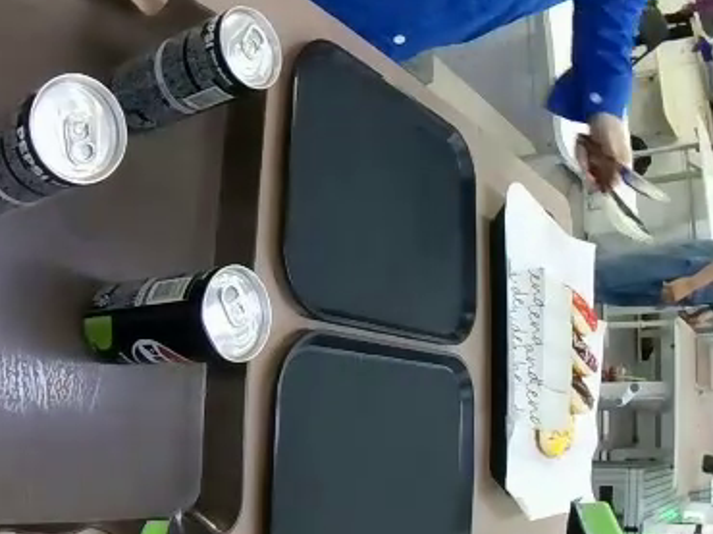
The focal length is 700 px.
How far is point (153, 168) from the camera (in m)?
0.48
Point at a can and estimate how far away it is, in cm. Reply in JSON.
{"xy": [211, 317], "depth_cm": 35.1}
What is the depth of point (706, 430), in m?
2.77
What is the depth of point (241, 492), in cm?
48.3
